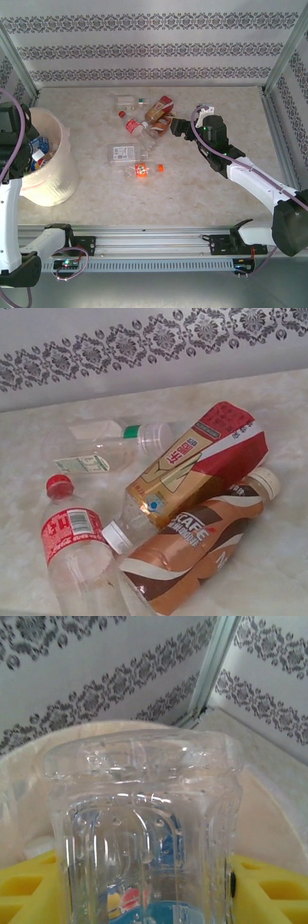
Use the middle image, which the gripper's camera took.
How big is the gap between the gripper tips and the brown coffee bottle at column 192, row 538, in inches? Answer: I estimate 8.1 in.
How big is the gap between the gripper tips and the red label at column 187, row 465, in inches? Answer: I estimate 9.8 in.
